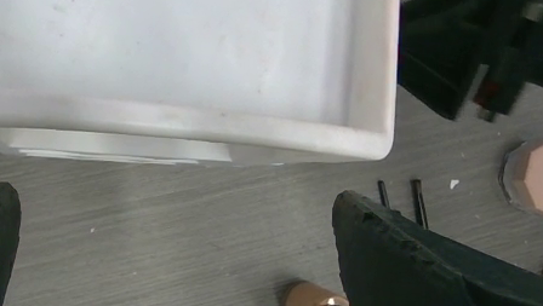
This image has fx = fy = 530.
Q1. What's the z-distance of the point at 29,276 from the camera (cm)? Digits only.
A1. 36

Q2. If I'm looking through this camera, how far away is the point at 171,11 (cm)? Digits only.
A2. 19

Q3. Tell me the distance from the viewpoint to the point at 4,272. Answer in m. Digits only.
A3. 0.13

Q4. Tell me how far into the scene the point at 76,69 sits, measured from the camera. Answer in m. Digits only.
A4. 0.18

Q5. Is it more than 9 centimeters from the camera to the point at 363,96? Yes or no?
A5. yes

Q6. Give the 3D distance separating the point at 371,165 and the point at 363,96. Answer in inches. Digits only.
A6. 10

